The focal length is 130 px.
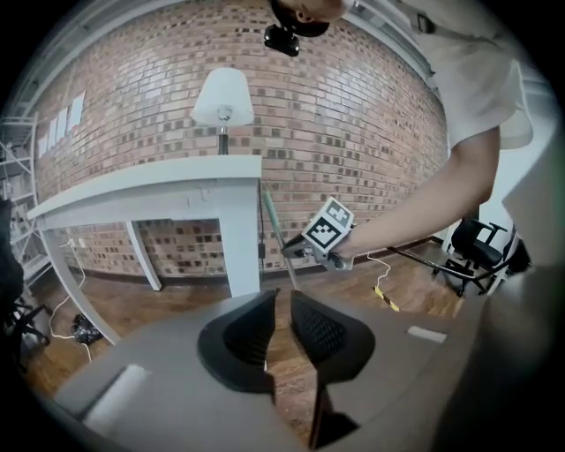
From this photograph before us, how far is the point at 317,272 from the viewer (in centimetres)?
106.3

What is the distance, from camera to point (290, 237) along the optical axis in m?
0.885

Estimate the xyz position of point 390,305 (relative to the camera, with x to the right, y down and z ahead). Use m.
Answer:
(0.777, 0.569, 0.706)

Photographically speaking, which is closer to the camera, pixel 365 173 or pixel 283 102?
pixel 283 102

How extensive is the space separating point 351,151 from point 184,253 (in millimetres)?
1454

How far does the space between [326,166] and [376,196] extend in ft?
2.062

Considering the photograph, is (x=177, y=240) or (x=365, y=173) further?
(x=365, y=173)

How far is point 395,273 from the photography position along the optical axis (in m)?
0.988

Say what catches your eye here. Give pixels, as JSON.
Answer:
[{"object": "broom", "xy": [274, 220]}]

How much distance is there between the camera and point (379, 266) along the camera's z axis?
1110mm

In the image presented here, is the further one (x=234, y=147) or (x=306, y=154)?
(x=306, y=154)

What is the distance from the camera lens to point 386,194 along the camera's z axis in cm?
109.5

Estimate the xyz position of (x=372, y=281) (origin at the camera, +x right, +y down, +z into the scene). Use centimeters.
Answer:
(76.6, 47.0, 94.1)

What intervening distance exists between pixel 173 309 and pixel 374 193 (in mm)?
1855

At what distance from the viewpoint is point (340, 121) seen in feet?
2.474

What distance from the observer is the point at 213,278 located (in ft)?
3.193

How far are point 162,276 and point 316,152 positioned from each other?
1.490 metres

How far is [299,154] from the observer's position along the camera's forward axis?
2.438 ft
